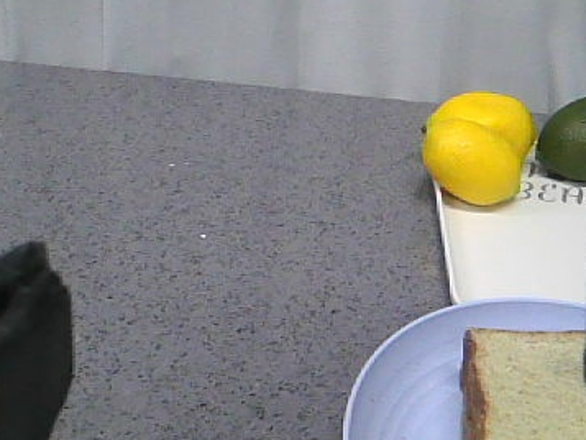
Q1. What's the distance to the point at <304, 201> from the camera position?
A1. 59.2 cm

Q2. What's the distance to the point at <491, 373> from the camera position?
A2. 38.3 cm

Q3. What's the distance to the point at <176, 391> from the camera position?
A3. 41.9 cm

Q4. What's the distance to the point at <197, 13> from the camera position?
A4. 74.4 cm

